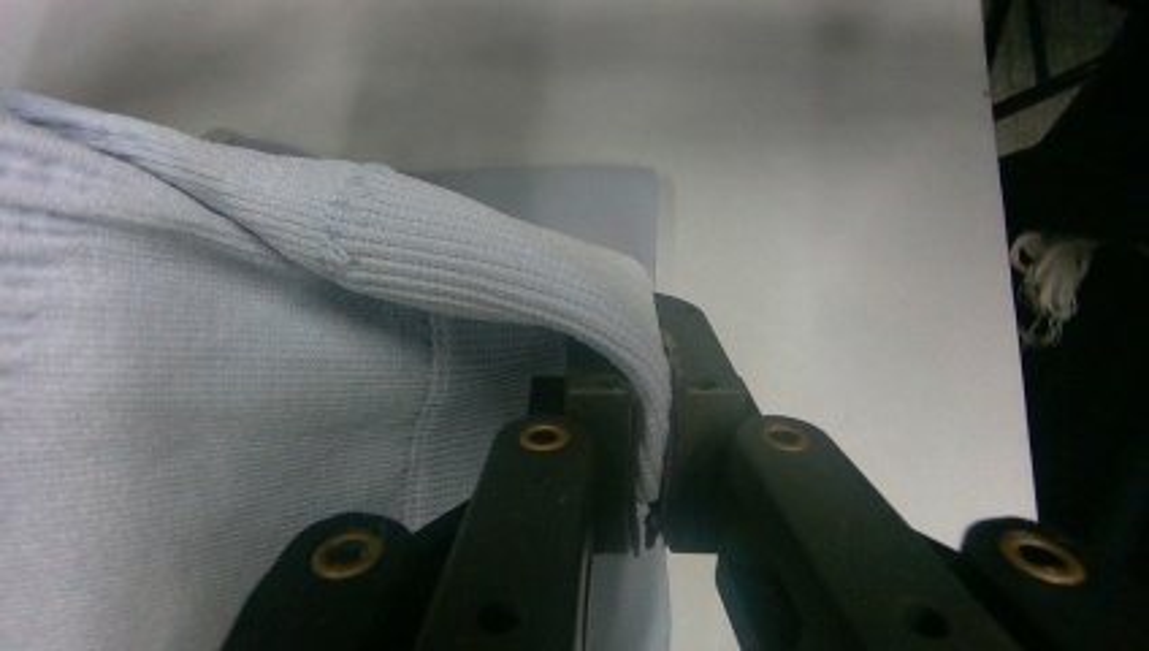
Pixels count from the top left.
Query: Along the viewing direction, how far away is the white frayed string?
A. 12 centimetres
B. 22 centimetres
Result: B
